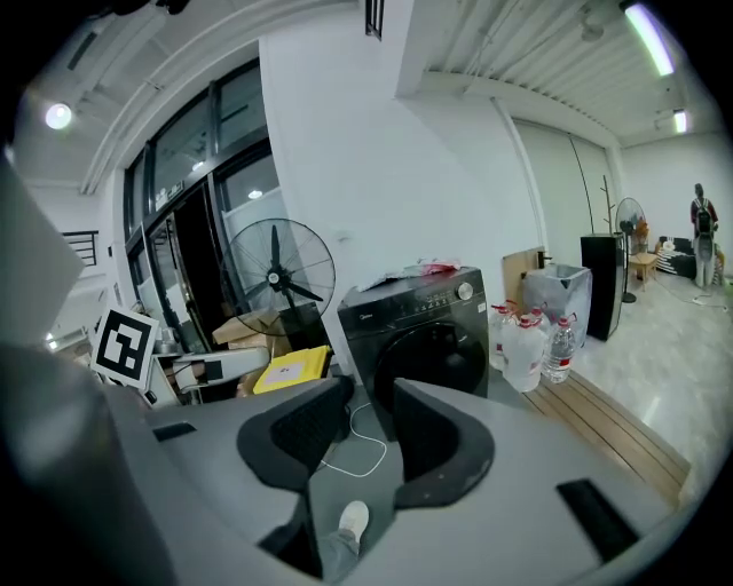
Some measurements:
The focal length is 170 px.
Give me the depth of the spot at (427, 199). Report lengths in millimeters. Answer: The spot at (427, 199) sits about 1198 millimeters away.
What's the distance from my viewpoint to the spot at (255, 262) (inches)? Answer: The spot at (255, 262) sits about 38.6 inches away.
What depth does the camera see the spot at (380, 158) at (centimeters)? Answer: I'd say 112.4 centimeters.
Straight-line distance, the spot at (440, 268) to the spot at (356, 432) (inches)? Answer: The distance is about 42.0 inches.
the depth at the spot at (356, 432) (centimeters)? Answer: 91.8 centimeters, roughly.
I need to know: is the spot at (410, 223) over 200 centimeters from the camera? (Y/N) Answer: N
